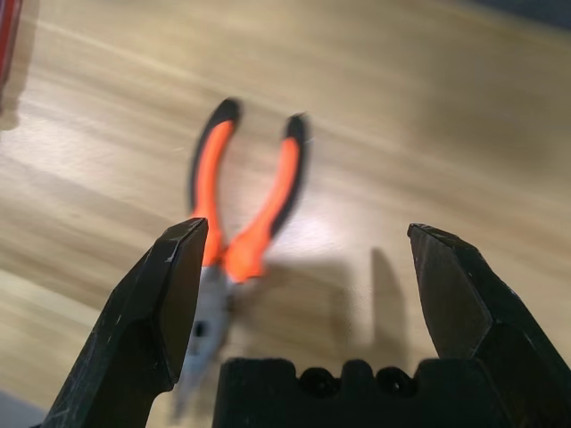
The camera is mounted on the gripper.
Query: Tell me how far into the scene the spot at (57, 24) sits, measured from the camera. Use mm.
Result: Approximately 221 millimeters.
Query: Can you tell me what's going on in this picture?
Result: A black two-fingered gripper is over a wooden surface where a pair of pliers with orange and black handles is lying.
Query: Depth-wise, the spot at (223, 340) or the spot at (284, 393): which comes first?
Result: Should be the spot at (284, 393).
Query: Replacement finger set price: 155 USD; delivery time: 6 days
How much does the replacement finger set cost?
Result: The replacement finger set costs 155 USD.
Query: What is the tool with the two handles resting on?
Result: A wooden surface
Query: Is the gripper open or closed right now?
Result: The gripper is open.
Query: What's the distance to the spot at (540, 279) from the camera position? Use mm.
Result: The spot at (540, 279) sits about 172 millimeters away.
